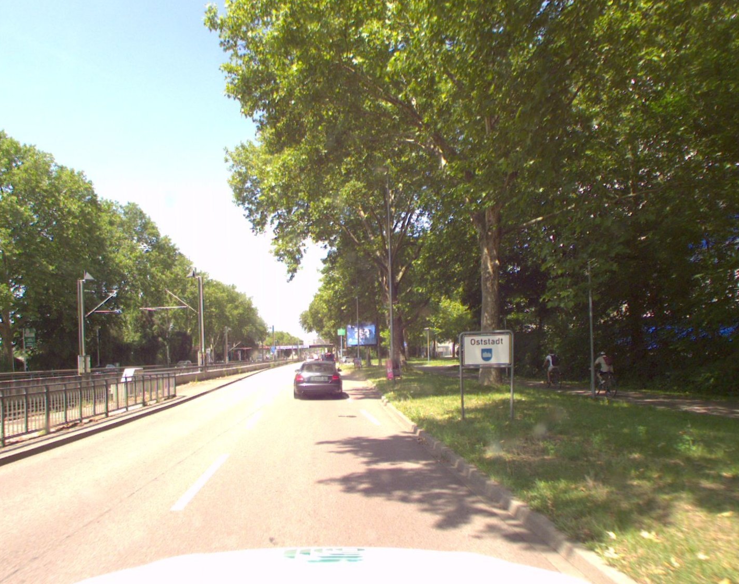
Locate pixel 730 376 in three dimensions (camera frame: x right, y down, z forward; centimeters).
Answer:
(1332, 322, 2023)

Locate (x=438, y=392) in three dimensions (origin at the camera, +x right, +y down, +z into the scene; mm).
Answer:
(2281, 3440, 17574)

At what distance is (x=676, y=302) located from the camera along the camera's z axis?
2200 centimetres

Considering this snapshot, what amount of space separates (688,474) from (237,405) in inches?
542

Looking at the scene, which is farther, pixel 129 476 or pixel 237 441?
pixel 237 441

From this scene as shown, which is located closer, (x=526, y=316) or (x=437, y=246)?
(x=437, y=246)

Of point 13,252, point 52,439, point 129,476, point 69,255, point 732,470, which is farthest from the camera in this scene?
point 69,255

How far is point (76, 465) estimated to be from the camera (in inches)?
268

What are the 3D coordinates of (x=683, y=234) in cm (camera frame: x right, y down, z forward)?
(1292, -223, 2316)

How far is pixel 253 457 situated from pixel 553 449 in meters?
4.37

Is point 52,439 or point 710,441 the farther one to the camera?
point 52,439

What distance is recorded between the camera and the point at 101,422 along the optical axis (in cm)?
1099

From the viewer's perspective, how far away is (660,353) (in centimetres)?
2436

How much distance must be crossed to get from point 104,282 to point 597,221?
53665 millimetres

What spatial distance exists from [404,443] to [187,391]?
15602mm

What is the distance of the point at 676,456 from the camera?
6195 mm

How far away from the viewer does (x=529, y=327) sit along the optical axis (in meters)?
45.5

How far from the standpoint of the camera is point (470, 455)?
707 centimetres

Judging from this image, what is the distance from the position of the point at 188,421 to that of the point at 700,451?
1049 centimetres

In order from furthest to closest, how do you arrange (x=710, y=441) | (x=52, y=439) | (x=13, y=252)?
(x=13, y=252) > (x=52, y=439) > (x=710, y=441)

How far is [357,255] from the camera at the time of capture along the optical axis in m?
45.4

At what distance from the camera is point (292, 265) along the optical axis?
1254 inches

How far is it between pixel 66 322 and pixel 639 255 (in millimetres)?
48484
